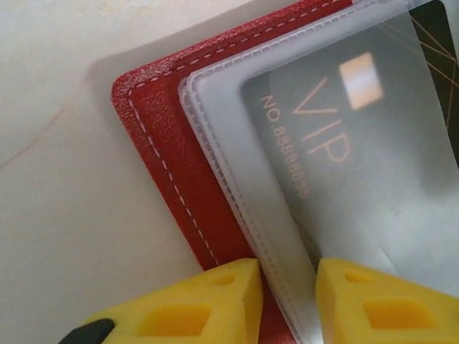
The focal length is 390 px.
The side-to-side move that centers the gripper on the small red folding card holder at <145, 98> is 2.9 centimetres to the left.
The vertical component of the small red folding card holder at <145, 98>'s offset from the gripper axis, in the wrist image, is 4.4 centimetres up.
